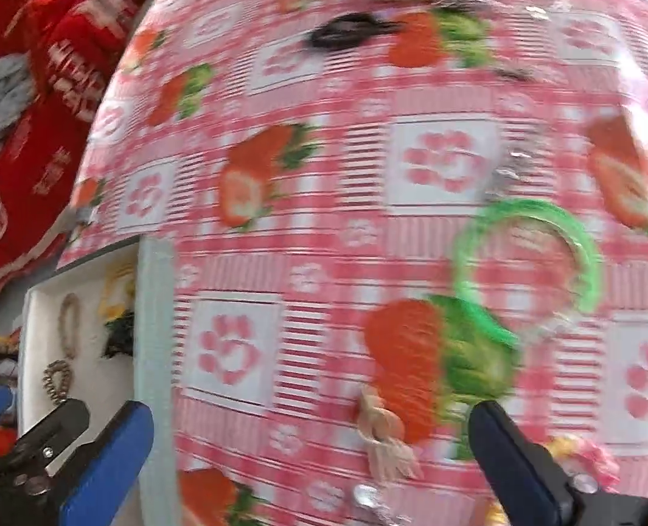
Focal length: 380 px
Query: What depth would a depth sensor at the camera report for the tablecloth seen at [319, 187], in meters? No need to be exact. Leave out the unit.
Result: 0.24
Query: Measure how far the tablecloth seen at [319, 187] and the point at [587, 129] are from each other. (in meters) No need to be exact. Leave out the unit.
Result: 0.18
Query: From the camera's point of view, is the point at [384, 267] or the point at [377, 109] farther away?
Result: point at [377, 109]
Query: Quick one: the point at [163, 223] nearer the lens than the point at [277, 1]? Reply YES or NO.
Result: YES.
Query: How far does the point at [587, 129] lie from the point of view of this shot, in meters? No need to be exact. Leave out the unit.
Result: 0.18
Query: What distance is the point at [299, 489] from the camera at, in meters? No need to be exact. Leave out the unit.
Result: 0.18
